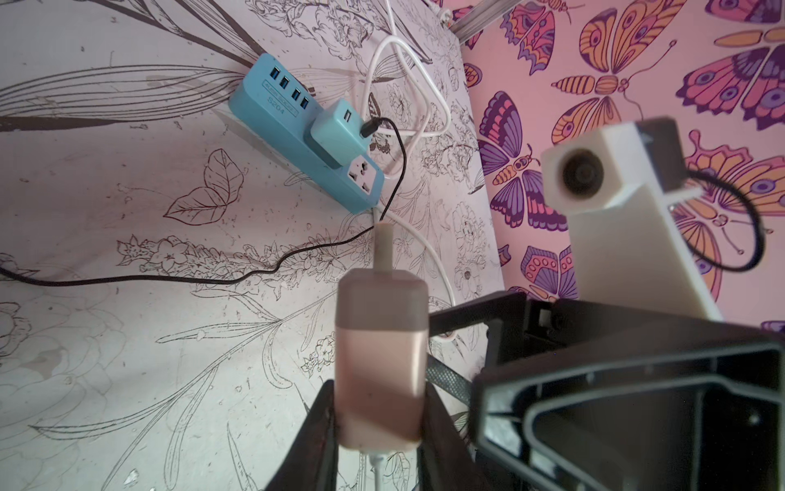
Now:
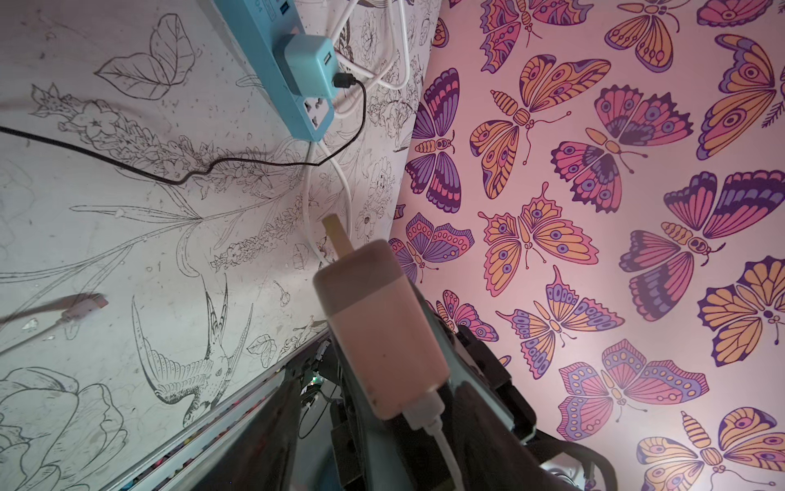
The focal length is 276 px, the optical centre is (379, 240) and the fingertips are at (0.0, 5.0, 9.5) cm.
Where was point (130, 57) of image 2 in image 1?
[190, 194]
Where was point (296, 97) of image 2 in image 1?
[338, 170]
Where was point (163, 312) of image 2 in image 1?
[262, 438]
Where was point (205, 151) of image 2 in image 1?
[270, 252]
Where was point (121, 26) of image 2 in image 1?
[180, 173]
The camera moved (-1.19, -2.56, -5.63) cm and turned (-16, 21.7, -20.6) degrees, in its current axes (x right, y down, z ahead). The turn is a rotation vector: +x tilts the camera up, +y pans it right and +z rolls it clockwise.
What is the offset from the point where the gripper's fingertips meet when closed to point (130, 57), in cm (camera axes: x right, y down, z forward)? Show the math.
Same point in image 1: (190, 194)
Lens distortion: small
Corrected for the turn = (190, 194) rotated by (16, -21.7, 20.6) degrees = (-18, -81)
Disparity in x = -18 - 130 = -148 px
Pixels from centre = -18 - 379 = -397 px
Depth = (focal length × move right - pixels from centre × move ahead) / disparity = (276 × (-1.19) - (-397) × (-5.63)) / (-148) = (-328.44 - 2235.11) / (-148) = -2563.55 / (-148) = 17.3 cm
Right of the camera ≈ -15.6 cm
Down from the camera ≈ -10.8 cm
From the fingertips = (right, down, depth) - fingertips = (-15.6, -10.8, 17.3) - (0.0, 5.0, 9.5) = (-15.6, -15.8, 7.8) cm
Is that point where the fingertips would close? no
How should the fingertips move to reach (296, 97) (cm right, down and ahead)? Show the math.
Same point in image 1: (338, 170)
Lens distortion: small
Corrected for the turn = (338, 170) rotated by (16, -21.7, 20.6) degrees = (260, 28)
Disparity in y = 28 - 97 = -69 px
Pixels from centre = 28 - 240 = -212 px
Depth = (focal length × move down - pixels from centre × move ahead) / disparity = (276 × (-2.56) - (-212) × (-5.63)) / (-69) = (-706.56 - 1193.56) / (-69) = -1900.12 / (-69) = 27.5 cm
Right of the camera ≈ -8.3 cm
Down from the camera ≈ -13.4 cm
From the fingertips = (right, down, depth) - fingertips = (-8.3, -13.4, 27.5) - (0.0, 5.0, 9.5) = (-8.3, -18.4, 18.0) cm
Is that point where the fingertips would close? no
